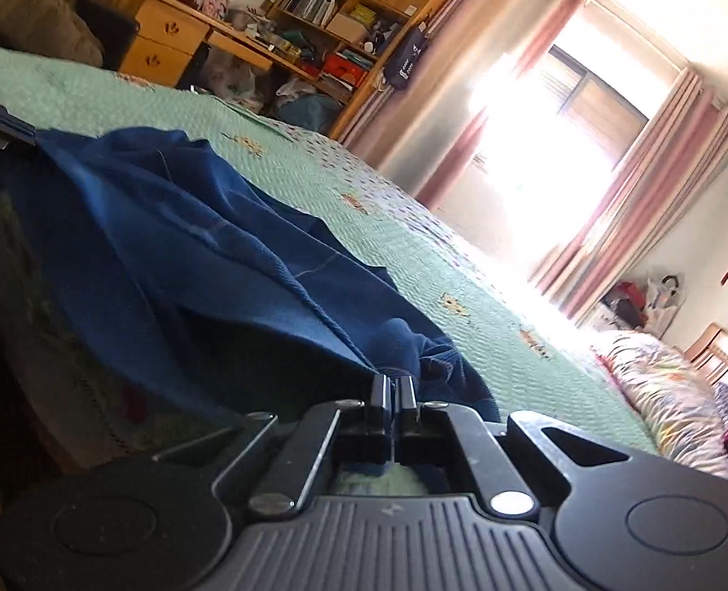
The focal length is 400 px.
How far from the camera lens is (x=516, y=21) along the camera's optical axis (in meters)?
2.15

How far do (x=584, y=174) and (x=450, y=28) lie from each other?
1.39m

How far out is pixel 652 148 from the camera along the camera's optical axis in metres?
2.09

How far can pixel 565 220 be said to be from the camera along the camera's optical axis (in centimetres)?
248.5

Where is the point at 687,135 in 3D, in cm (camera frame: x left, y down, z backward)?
(-218.1, -109.3, -196.4)

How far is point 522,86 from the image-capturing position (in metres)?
2.31

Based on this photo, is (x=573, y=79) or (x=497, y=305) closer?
(x=497, y=305)

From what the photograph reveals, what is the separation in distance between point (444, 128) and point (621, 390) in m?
1.93

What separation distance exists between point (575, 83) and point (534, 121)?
0.67 metres

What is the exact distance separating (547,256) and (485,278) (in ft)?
5.02

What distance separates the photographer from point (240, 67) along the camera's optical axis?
2.15 m

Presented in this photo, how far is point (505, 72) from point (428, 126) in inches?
25.67

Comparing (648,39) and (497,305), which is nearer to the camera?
(497,305)

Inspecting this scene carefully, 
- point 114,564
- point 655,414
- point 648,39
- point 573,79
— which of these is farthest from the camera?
point 573,79

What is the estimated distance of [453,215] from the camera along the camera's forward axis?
265.9cm

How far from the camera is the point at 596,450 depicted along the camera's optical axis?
0.228 feet

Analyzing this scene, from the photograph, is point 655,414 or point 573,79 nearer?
point 655,414

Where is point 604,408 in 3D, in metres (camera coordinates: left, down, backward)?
(-0.552, 0.266, -0.803)

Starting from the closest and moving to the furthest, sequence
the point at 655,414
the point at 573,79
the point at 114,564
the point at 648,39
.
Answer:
the point at 114,564
the point at 655,414
the point at 648,39
the point at 573,79

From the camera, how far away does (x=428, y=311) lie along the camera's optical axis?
62.6 cm

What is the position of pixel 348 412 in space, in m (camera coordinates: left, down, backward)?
(0.004, 0.029, -0.099)

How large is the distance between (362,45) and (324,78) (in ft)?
1.05

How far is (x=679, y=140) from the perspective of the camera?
200.4cm
